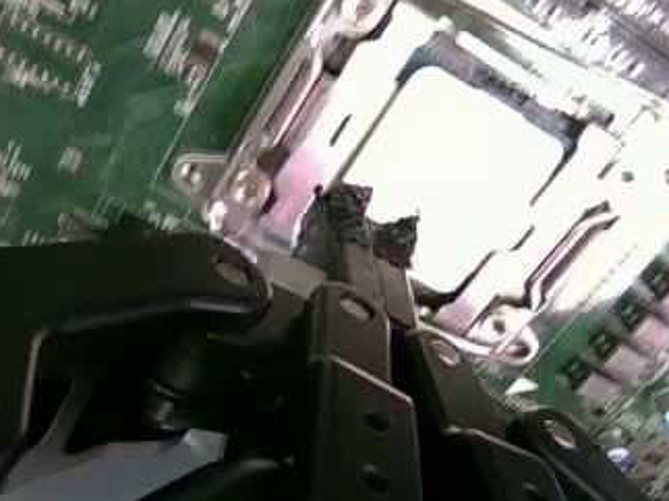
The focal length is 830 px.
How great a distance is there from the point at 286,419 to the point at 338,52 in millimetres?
96

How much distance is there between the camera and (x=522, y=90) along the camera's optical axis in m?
0.178

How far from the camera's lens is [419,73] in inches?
6.73

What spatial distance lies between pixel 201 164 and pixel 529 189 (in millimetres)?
73

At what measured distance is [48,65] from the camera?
17.6 centimetres

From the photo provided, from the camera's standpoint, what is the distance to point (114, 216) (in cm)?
19.3

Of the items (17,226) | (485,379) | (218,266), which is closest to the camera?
(218,266)

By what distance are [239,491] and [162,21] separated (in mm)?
119

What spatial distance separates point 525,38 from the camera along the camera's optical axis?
0.174 meters

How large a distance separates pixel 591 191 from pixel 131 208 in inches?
4.13

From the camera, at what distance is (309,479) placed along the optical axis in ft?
0.252

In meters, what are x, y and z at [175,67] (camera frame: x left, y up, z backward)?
(0.034, 0.039, -0.177)

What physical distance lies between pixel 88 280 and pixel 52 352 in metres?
0.012

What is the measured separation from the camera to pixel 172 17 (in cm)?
17.2

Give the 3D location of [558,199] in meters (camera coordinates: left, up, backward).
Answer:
(-0.049, 0.011, -0.187)

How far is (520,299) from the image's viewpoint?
20.1 centimetres

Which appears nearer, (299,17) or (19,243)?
(299,17)

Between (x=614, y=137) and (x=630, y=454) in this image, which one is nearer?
(x=614, y=137)

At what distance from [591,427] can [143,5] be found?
0.157 metres

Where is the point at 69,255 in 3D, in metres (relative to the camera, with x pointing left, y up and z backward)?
(0.032, -0.001, -0.097)

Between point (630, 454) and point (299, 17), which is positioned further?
point (630, 454)

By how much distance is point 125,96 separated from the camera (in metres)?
0.179

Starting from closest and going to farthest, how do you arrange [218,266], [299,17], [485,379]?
1. [218,266]
2. [299,17]
3. [485,379]
